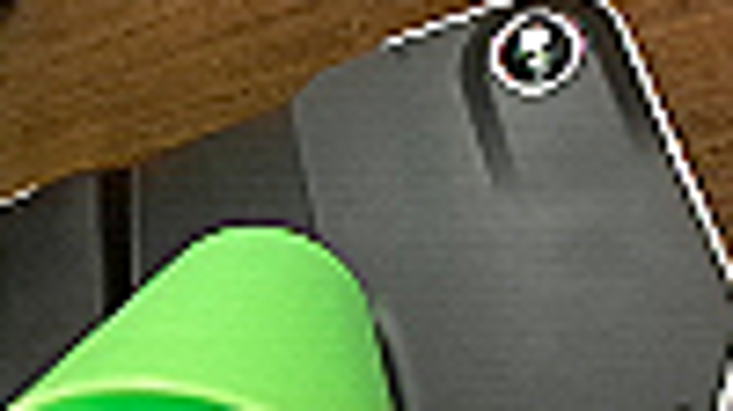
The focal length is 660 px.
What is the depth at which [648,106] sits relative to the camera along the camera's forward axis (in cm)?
42.5

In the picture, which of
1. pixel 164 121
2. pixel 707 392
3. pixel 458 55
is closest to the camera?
pixel 707 392

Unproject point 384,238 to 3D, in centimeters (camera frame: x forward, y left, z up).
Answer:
(44.8, -1.1, -2.2)

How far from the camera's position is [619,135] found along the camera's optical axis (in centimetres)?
42.3

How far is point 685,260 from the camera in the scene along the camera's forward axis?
15.38 inches

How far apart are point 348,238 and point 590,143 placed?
163 millimetres

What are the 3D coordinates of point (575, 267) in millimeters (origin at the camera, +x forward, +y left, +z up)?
(407, -121, -37)

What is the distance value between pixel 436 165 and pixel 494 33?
3.82 inches

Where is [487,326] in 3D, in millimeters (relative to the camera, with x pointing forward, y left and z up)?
(411, -72, -74)

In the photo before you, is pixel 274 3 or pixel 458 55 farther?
pixel 274 3

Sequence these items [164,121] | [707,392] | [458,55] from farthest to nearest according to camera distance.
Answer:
[164,121] → [458,55] → [707,392]

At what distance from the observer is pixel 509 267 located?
16.46 inches

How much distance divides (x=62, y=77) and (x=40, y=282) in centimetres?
37.2

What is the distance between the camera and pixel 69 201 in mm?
558

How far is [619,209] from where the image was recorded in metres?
0.410

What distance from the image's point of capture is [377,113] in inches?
18.84

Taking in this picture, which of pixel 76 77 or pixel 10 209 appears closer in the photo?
pixel 10 209

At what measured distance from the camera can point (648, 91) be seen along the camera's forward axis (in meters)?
0.427

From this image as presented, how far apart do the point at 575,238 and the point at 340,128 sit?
0.177 metres

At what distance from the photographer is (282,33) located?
0.716m

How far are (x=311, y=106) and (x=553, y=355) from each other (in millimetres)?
244

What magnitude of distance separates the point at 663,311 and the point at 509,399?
9.7 centimetres

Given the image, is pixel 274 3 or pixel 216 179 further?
pixel 274 3
